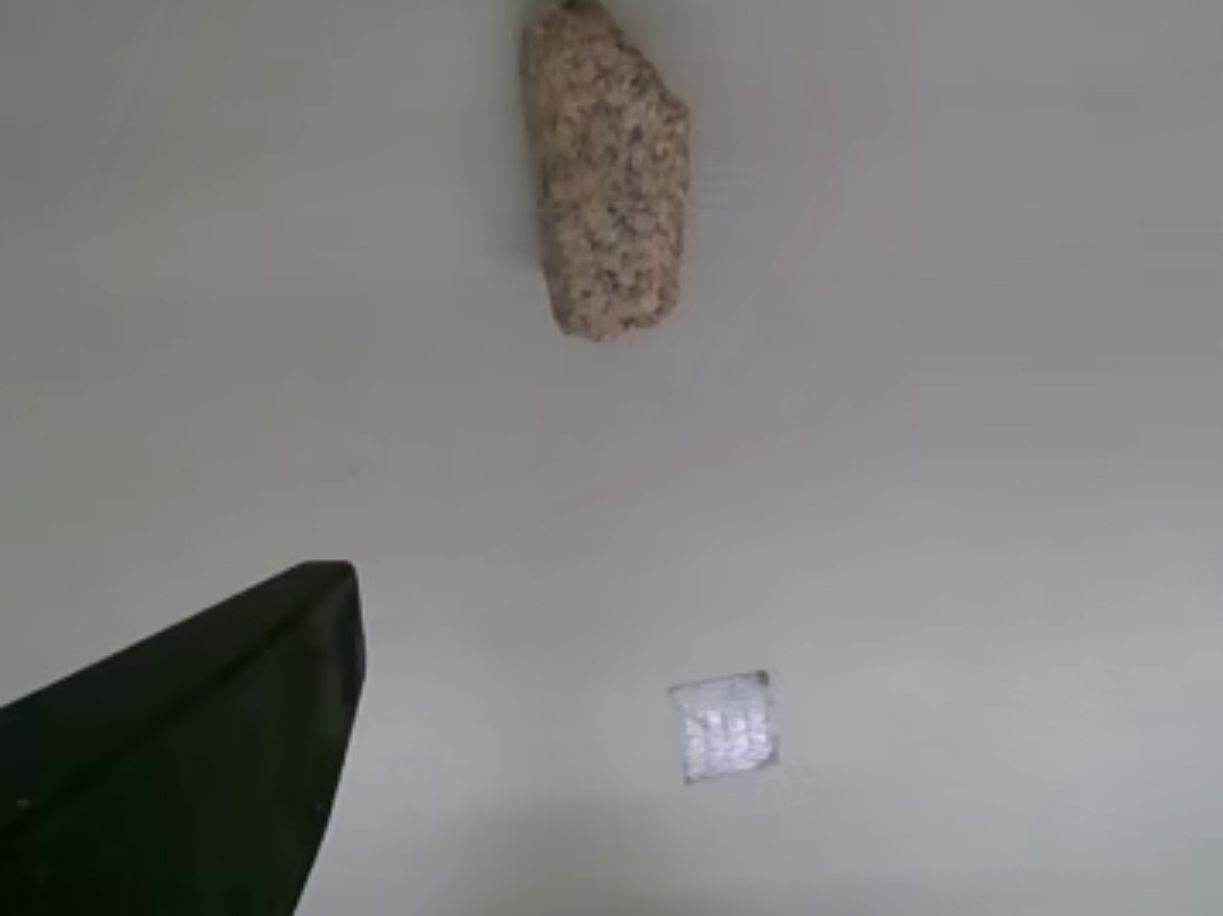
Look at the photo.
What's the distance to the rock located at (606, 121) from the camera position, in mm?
264
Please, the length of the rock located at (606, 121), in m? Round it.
0.07
